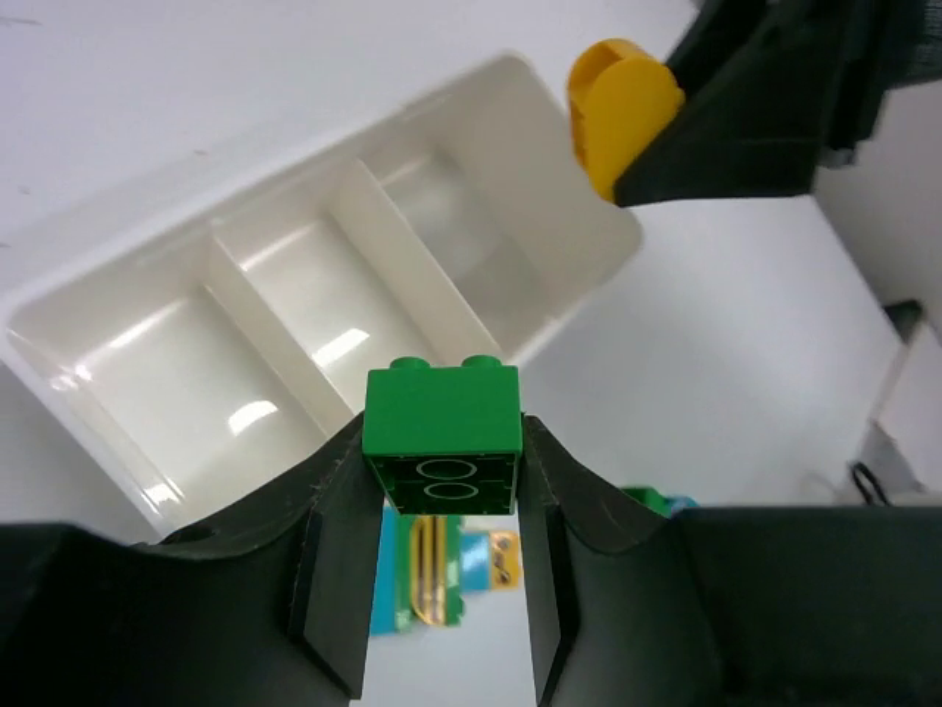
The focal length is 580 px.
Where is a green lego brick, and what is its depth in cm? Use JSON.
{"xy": [443, 427], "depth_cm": 12.0}
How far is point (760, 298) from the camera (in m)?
0.559
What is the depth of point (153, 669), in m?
0.048
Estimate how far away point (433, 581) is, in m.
0.308
